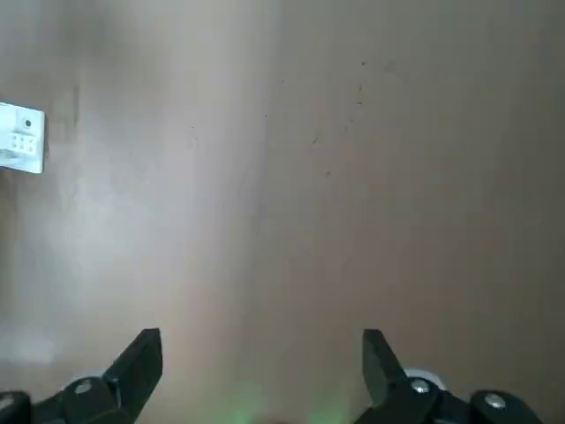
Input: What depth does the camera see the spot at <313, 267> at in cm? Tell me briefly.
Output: Close to 58.7 cm.
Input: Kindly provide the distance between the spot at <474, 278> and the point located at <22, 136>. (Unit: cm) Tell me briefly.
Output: About 77.8 cm.
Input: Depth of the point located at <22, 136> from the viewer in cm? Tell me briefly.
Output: 53.3 cm, roughly.
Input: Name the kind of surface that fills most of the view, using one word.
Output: Tabletop
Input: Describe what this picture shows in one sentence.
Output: Two black gripper fingers reach in from the bottom of the view over a mostly bare, brownish-grey surface with a few dark specks, and a small white object with holes is partly visible at the left edge.
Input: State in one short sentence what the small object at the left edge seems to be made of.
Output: It seems to be made of white plastic or painted metal.
